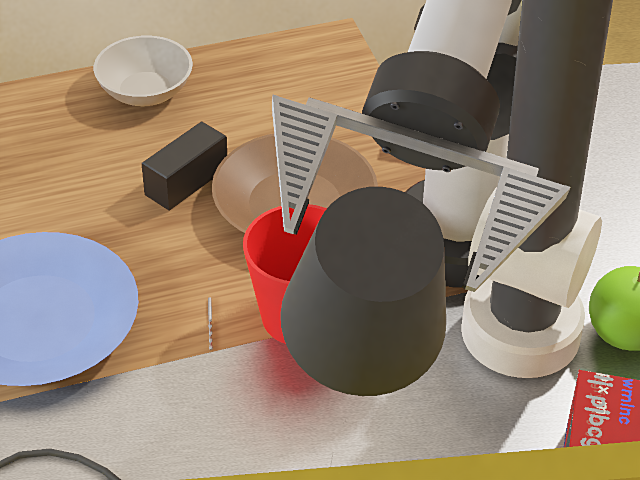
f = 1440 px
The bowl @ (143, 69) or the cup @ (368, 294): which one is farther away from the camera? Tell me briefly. Farther: the bowl
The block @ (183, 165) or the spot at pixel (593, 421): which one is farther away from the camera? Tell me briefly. Farther: the block @ (183, 165)
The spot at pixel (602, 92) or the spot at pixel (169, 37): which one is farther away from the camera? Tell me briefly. Farther: the spot at pixel (169, 37)
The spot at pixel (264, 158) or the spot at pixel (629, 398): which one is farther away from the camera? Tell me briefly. Farther: the spot at pixel (264, 158)
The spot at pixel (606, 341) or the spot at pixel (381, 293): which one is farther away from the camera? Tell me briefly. Farther: the spot at pixel (606, 341)
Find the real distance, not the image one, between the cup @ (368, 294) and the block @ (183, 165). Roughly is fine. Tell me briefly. Best guess: 23 in.
